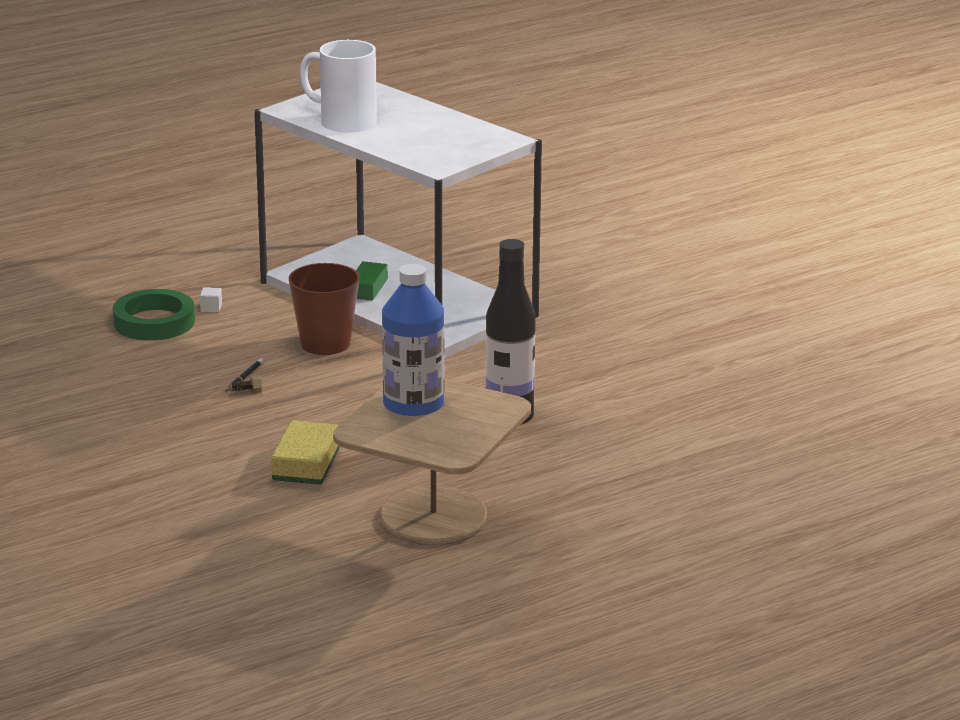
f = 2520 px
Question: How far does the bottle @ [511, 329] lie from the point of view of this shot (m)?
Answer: 3.03

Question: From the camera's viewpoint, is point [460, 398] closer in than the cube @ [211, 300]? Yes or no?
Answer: Yes

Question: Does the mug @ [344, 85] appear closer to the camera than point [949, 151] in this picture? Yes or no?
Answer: Yes

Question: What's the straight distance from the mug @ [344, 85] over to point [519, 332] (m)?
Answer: 0.44

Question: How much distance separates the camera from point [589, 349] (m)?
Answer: 3.28

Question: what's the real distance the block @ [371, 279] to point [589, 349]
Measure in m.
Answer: 0.32

